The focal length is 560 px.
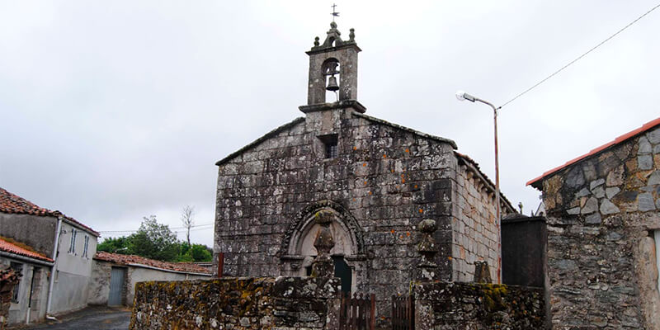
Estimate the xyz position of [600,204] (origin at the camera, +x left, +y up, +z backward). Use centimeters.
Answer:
(-339, -49, -708)

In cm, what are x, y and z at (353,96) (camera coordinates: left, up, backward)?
(-58, 171, -1398)

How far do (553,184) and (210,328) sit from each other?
5.08m

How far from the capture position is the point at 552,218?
7336mm

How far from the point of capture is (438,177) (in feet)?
40.1

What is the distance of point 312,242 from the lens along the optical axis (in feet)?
44.4

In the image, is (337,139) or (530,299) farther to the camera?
(337,139)

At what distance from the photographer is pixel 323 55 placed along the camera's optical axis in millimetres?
14531

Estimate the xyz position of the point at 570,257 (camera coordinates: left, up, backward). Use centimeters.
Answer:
(-305, -118, -716)

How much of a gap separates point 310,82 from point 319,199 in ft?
10.3

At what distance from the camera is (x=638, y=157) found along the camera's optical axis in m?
6.91

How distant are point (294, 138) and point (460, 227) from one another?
15.5 ft

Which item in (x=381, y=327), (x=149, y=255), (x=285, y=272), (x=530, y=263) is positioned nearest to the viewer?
(x=530, y=263)

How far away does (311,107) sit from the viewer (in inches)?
559

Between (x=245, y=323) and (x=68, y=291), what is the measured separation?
18186mm

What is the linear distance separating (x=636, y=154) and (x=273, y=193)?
352 inches

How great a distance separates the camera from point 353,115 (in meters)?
13.7

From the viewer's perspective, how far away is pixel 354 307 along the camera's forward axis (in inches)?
285

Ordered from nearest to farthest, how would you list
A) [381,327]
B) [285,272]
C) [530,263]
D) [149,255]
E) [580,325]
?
[580,325], [530,263], [381,327], [285,272], [149,255]

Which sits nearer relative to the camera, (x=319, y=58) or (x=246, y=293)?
(x=246, y=293)

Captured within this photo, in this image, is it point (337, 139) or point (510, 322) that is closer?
point (510, 322)

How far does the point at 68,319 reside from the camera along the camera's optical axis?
67.9 ft

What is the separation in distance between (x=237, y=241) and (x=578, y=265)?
905cm
